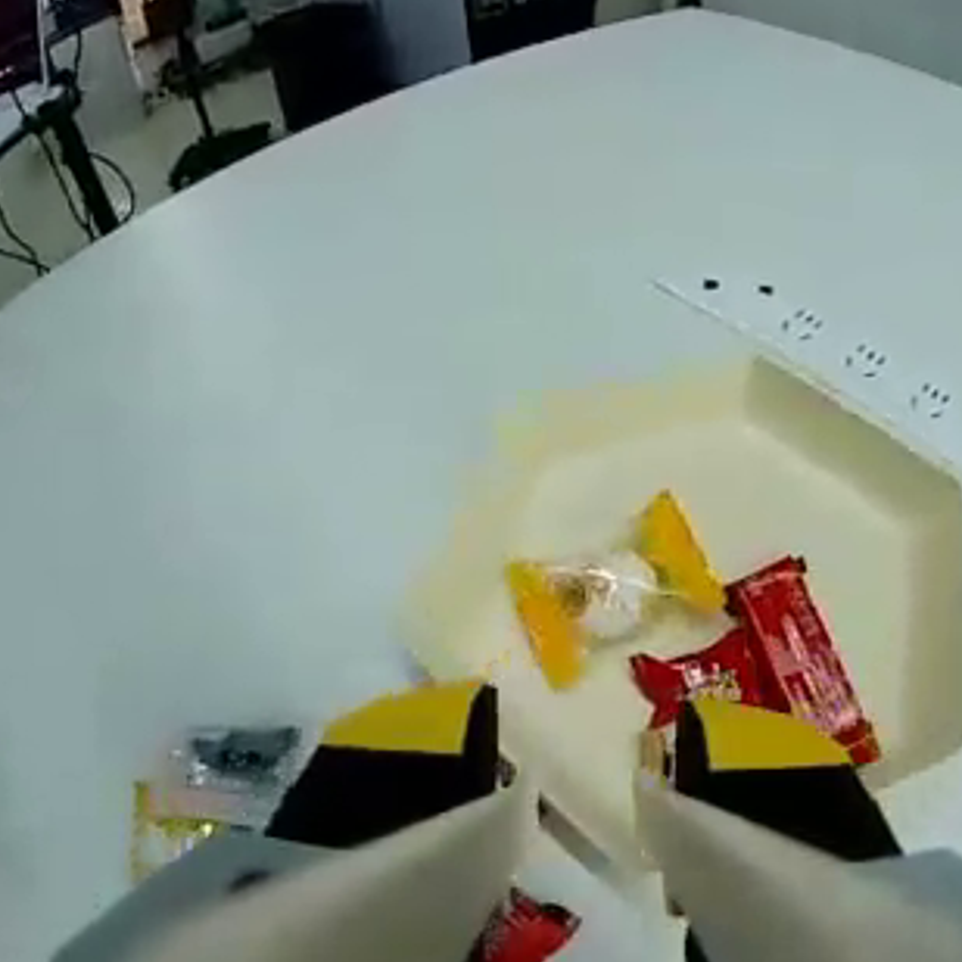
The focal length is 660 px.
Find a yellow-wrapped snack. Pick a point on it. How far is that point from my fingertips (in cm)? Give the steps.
Where the fingertips would meet: pixel (633, 663), depth ≈ 12.8 cm
Yellow-wrapped snack: pixel (574, 605), depth ≈ 22.3 cm
Ahead = object depth - fingertip depth = 22.3 - 12.8 = 9.5 cm
Right of the fingertips ≈ -1.3 cm
Down from the fingertips ≈ 1.9 cm
Distance = √(ahead² + right² + down²) = √(9.5² + (-1.3)² + 1.9²) = 9.8 cm
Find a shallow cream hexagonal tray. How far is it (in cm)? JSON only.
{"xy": [773, 471], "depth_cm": 27.9}
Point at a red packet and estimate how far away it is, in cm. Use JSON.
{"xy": [773, 605], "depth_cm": 21.9}
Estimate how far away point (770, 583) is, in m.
0.23
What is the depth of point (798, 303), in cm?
36.4
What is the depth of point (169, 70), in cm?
311.7
